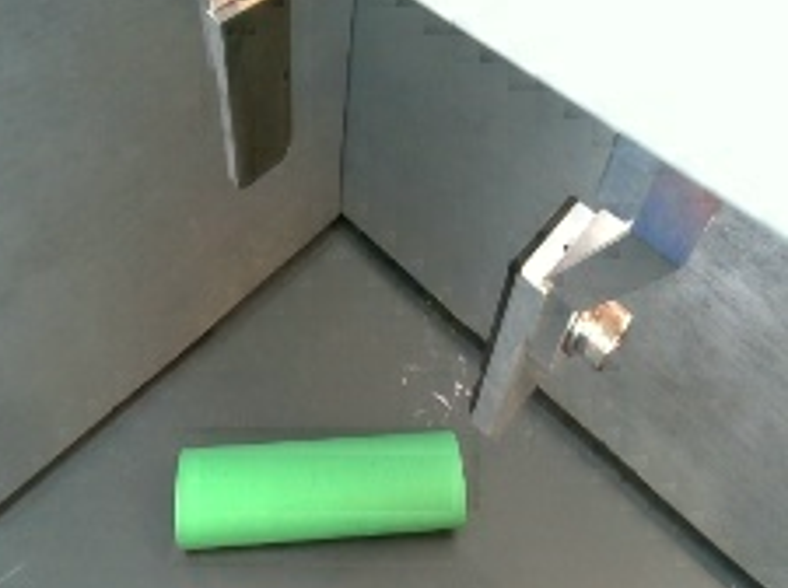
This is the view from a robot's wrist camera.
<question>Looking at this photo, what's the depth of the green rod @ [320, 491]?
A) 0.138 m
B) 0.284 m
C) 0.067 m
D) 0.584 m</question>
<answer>B)</answer>
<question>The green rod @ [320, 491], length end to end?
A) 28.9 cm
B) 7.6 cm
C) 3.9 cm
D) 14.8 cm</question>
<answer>D)</answer>
